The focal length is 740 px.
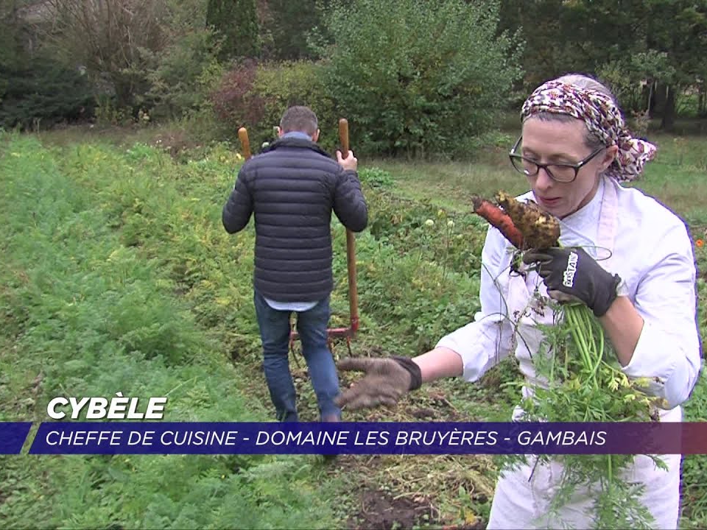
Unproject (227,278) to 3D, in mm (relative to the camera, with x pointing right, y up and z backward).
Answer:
(-1146, -124, -6815)

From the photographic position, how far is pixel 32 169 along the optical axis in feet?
38.5

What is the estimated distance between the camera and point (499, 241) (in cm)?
222

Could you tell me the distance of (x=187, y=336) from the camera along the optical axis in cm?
535

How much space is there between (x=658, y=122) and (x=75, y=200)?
26835 mm

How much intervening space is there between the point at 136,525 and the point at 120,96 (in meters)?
25.4

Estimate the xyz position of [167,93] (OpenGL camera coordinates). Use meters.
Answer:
(-5.88, 5.45, -23.84)

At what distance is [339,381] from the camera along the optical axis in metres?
5.31

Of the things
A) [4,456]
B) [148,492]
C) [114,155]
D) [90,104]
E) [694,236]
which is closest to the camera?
[148,492]

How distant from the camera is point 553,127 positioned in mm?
1926

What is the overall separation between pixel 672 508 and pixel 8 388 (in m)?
4.36

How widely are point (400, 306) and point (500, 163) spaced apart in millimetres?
11661

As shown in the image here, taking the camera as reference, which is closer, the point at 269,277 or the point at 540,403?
the point at 540,403

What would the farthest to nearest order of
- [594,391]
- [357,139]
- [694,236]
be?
[357,139] > [694,236] > [594,391]

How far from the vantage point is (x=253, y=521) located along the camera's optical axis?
3.11m

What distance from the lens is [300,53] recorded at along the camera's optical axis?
35719mm

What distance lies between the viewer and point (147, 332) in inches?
199

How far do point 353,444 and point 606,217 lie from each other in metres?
2.83

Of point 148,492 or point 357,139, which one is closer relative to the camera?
point 148,492

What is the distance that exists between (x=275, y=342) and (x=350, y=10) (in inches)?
578

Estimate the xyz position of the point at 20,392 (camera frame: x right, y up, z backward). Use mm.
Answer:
(-2163, -832, -4935)

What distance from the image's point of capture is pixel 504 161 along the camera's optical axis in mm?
17562

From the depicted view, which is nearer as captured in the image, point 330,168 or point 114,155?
point 330,168
